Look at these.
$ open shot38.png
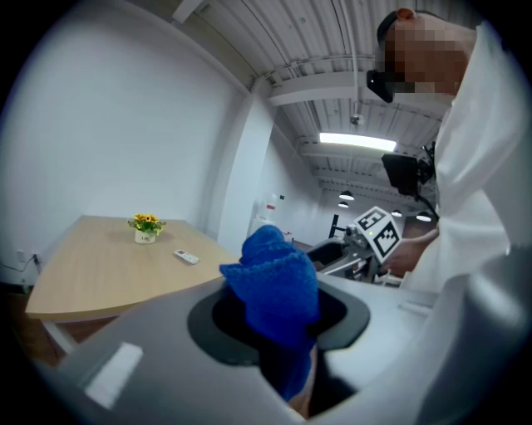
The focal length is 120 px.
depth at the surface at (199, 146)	1.1 meters
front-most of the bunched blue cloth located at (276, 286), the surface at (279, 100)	the bunched blue cloth located at (276, 286)
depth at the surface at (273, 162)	2.3 meters
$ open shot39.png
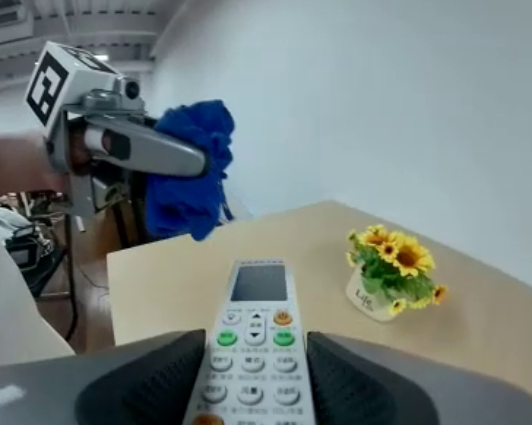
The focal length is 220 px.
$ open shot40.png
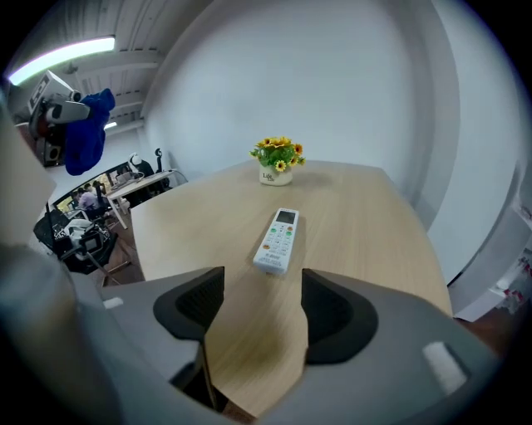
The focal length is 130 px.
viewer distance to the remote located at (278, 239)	0.2 meters
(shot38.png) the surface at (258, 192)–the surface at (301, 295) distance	2.1 meters
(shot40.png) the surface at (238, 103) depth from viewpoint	0.8 meters
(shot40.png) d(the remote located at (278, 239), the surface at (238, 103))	1.2 meters
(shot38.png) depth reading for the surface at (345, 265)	0.2 meters
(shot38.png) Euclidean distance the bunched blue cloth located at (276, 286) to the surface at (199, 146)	1.5 meters
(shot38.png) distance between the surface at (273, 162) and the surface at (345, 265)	2.3 meters
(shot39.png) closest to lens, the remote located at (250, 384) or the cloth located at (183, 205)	the remote
